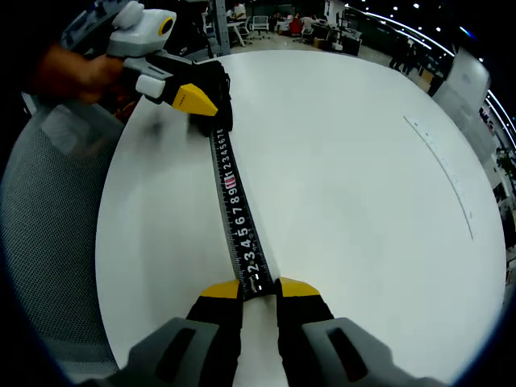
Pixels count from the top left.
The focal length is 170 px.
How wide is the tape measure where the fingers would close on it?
Approximately 0.025 m.
